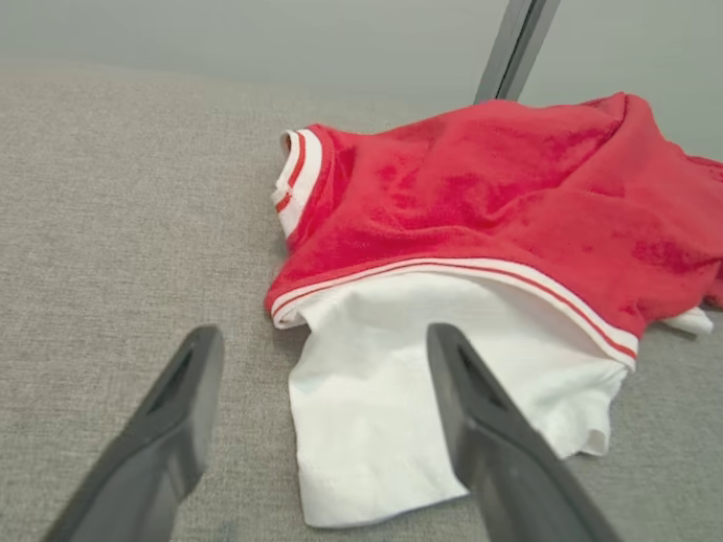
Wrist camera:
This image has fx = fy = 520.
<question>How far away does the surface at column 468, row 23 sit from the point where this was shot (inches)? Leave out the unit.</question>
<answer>26</answer>
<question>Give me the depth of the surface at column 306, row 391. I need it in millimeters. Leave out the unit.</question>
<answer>181</answer>
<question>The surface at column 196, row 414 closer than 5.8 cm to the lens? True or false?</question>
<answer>false</answer>
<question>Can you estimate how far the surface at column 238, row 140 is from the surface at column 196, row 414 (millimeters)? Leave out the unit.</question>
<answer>255</answer>
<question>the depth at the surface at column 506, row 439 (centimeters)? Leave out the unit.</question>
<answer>8</answer>
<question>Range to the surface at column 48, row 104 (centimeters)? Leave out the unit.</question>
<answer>31</answer>
